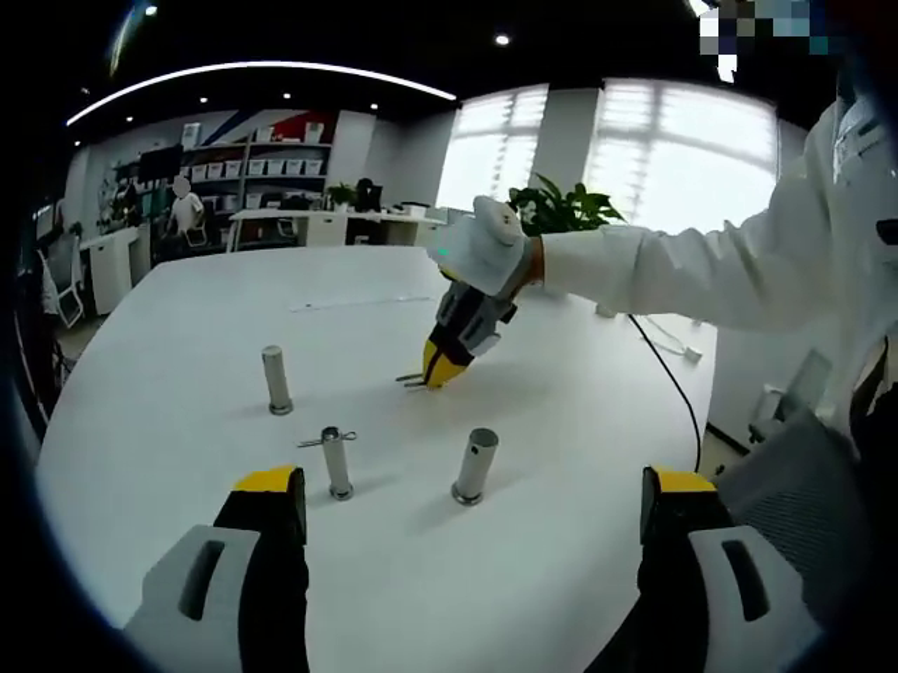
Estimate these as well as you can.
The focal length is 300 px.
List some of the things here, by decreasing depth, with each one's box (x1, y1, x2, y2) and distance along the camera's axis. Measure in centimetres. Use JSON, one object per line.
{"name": "white storage bin", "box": [304, 122, 324, 144], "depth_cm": 362.6}
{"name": "white storage bin", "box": [267, 158, 285, 175], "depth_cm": 351.8}
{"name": "green potted plant", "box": [327, 182, 355, 213], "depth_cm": 283.9}
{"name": "white desk", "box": [226, 209, 446, 252], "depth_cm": 243.6}
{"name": "green potted plant", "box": [508, 174, 624, 236], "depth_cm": 81.3}
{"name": "metal cylindrical pin", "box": [262, 345, 293, 415], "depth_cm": 23.9}
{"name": "metal cylindrical pin", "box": [452, 428, 498, 506], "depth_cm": 18.2}
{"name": "metal cylindrical pin", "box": [321, 426, 354, 501], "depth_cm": 18.1}

